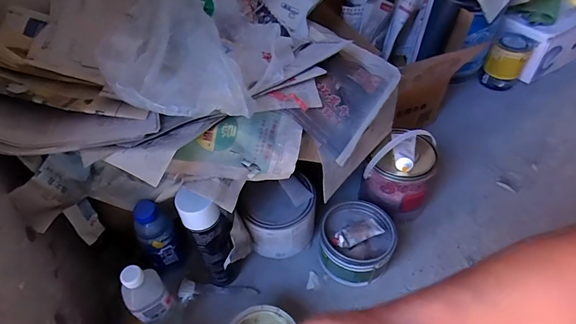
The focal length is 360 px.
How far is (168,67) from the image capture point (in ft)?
1.678

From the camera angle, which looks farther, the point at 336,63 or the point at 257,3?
the point at 257,3

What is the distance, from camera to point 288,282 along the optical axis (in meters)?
0.781

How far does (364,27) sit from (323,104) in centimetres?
46.0

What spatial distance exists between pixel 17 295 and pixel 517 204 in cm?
101.8

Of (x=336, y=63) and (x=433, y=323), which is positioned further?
(x=336, y=63)

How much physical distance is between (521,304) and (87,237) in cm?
66.2

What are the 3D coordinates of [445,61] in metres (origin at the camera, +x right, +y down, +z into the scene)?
(0.348, -0.222, 0.804)

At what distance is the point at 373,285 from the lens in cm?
76.1

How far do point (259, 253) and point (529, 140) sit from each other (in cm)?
81.5

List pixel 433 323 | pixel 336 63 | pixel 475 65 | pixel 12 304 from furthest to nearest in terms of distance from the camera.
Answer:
pixel 475 65
pixel 336 63
pixel 12 304
pixel 433 323

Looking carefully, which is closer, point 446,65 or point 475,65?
point 446,65

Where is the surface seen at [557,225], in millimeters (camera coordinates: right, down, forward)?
(626, 147, 843)

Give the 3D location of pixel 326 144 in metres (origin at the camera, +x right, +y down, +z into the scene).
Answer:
(0.060, -0.027, 0.570)

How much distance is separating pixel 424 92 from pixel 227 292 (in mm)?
681

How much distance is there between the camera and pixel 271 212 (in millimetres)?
730

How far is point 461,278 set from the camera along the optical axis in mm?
342

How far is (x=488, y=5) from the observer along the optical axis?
37.24 inches

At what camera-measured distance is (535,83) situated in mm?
1193

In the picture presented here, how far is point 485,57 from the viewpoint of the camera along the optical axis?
1.155m

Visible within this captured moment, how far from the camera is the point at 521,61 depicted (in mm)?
1112

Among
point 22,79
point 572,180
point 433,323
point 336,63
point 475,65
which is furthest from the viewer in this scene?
point 475,65

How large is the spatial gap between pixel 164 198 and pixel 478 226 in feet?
2.306
